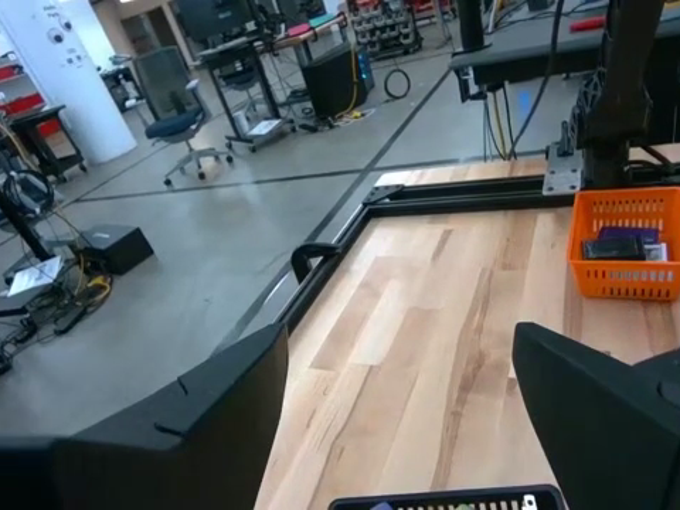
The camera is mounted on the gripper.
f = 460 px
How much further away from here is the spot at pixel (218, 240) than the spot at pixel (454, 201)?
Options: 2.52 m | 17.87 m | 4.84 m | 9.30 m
2.52 m
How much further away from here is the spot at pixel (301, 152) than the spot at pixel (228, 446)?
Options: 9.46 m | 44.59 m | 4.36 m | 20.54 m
4.36 m
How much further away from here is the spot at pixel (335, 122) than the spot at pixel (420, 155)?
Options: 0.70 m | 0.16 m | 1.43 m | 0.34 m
1.43 m
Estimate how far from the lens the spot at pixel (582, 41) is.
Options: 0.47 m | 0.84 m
0.84 m
